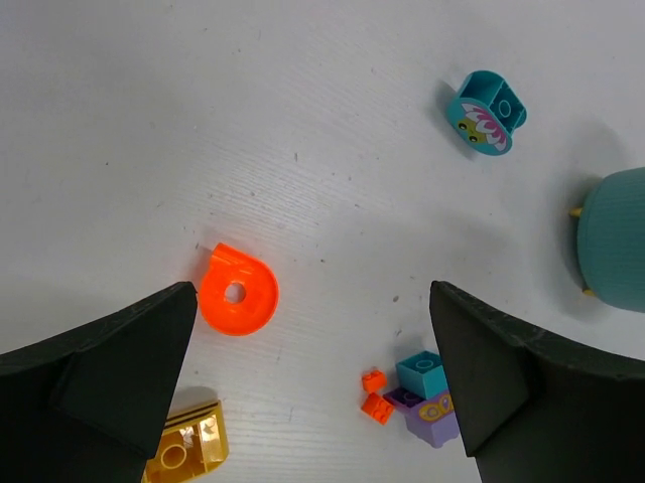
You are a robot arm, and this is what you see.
**Question:** Which side of the teal bowl at (612,216) do I nudge, right or left, so it ends up farther from the middle of the image?
**Answer:** left

**Question:** With the camera held level facing north, which way from centre lies the teal bowl at (612,216), west or east?
**Answer:** east

